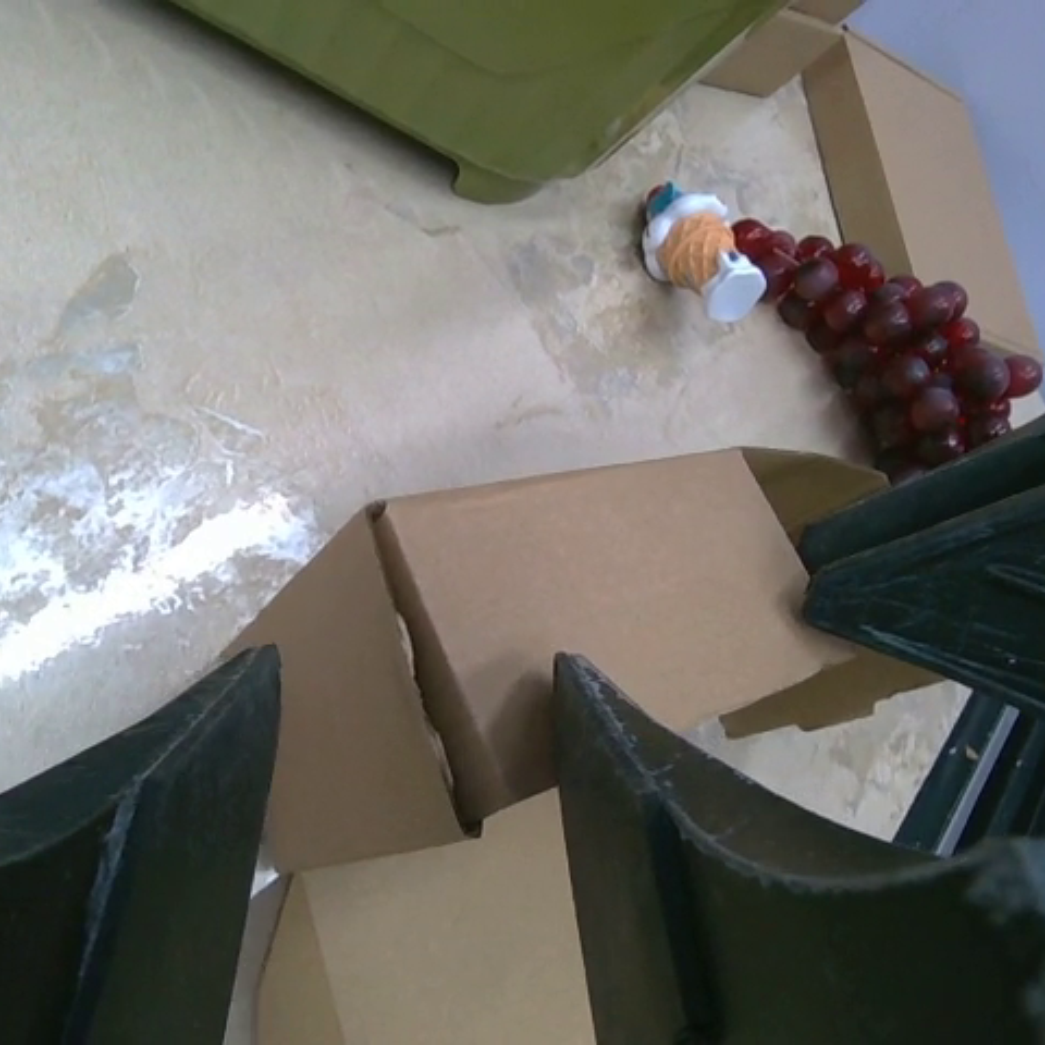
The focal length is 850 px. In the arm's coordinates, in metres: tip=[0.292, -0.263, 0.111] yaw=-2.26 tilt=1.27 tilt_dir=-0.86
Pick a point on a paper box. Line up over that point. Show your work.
Paper box: at (787, 42)
Going straight down, the gripper lands at: (408, 671)
Gap right in the picture: about 0.240 m
Gap up in the picture: about 0.374 m
Picture right, in the arm's axes = (cos(yaw), sin(yaw)) = (cos(-2.26), sin(-2.26)) = (-0.636, -0.772)
Picture up, in the arm's axes = (-sin(yaw), cos(yaw)) = (0.772, -0.636)
Move = gap right * picture right + gap up * picture up = 0.240 * (-0.636, -0.772) + 0.374 * (0.772, -0.636) = (0.136, -0.423) m
Target = tip + move = (0.292, -0.263) + (0.136, -0.423) = (0.428, -0.686) m
Distance to move = sqrt(0.136^2 + (-0.423)^2) = 0.444 m
Lined up already (within 0.02 m)? 0.444 >= 0.02, so no
